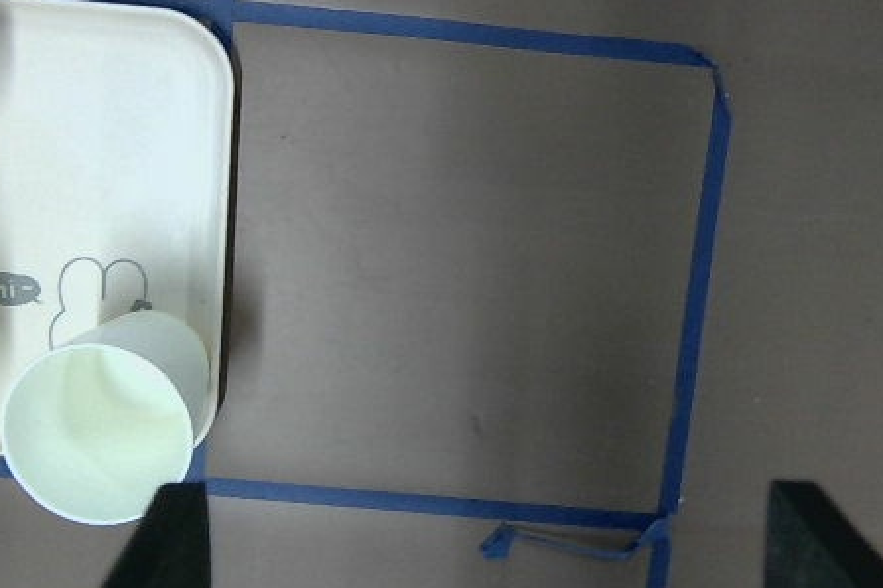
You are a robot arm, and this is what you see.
How far off is the white cup @ <101, 419> from the hand's fingertips? Measure in inches. 13.2 in
